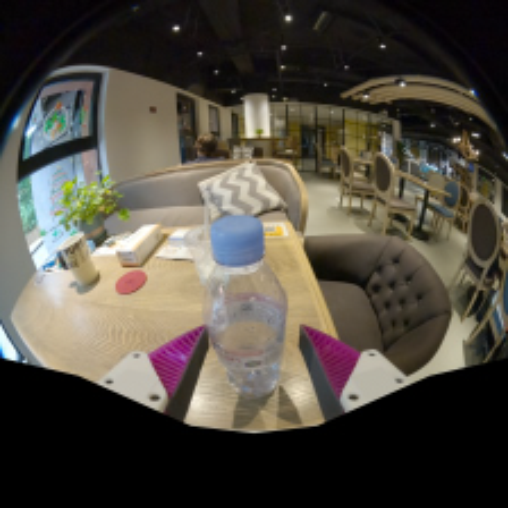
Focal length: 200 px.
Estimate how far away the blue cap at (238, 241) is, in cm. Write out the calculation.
Physical span ≈ 2.7 cm
Opposite edges: (212, 241), (261, 241)
Apparent span = 261 - 212 = 49 px
Depth = focal length × physical span / apparent span = 200 × 2.7 / 49 = 11.0 cm
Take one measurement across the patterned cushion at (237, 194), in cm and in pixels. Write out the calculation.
Physical span ≈ 47.6 cm
Opposite edges: (204, 205), (269, 184)
Apparent span = √((269 - 204)² + (205 - 184)²) = 68 px
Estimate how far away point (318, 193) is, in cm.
359.7
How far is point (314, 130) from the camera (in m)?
5.10
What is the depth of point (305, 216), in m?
1.05
